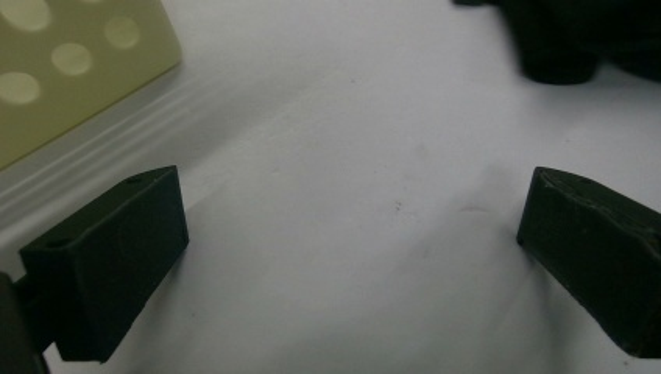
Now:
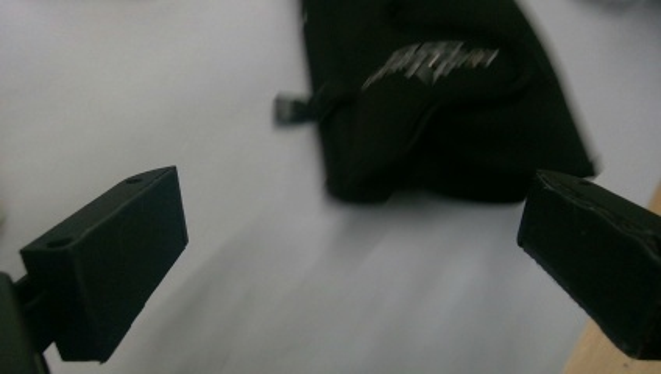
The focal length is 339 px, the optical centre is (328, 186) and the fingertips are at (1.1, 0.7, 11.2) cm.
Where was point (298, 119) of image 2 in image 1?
[475, 3]
